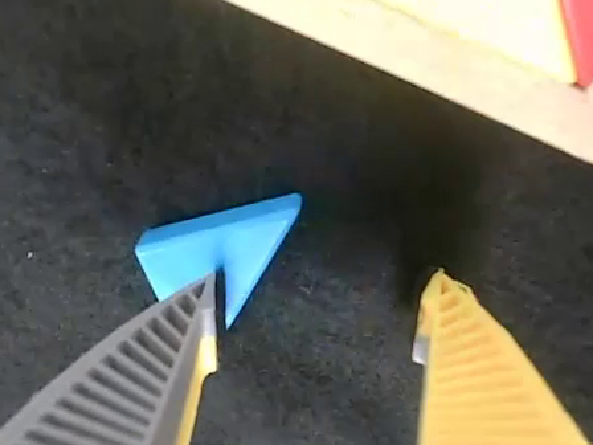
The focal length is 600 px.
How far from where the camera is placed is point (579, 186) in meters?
0.118

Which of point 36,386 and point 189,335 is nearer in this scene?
point 189,335

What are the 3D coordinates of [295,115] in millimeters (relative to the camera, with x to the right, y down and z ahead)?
(0, -21, 117)

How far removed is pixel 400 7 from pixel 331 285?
0.192 feet

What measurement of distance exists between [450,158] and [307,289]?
4.1cm

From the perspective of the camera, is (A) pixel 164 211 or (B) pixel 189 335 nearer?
(B) pixel 189 335

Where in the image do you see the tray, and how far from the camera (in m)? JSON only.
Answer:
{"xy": [375, 31], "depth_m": 0.106}

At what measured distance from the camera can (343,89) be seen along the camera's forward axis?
0.114 m

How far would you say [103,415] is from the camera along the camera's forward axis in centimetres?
8.6

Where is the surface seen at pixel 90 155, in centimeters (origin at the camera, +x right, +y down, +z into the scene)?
(-4.4, -1.4, 12.5)

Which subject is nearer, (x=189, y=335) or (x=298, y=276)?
(x=189, y=335)

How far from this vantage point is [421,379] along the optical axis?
139mm

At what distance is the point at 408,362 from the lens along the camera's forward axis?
0.138 m

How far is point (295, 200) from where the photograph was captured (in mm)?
123

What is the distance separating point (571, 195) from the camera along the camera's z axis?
119 millimetres

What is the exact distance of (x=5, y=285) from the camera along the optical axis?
0.141m

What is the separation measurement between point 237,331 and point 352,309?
0.089 feet

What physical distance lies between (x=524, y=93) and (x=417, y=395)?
2.81 inches

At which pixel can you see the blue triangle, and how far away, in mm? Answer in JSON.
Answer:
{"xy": [223, 241], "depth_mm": 125}
